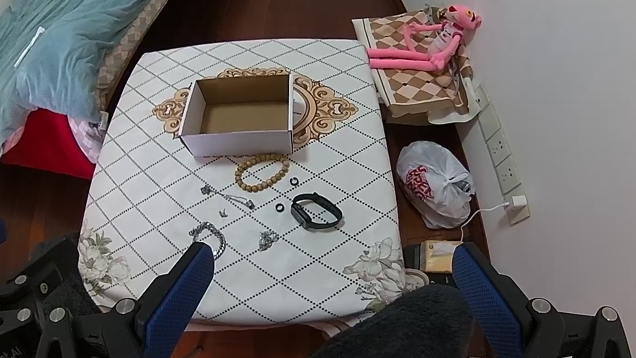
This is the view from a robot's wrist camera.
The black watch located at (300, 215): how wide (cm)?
I'd say 7.1 cm.

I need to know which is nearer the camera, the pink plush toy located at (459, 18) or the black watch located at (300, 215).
It looks like the black watch is nearer.

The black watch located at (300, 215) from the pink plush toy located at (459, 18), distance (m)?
That's roughly 0.786 m.

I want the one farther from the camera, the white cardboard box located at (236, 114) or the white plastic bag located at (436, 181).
The white plastic bag, by depth.

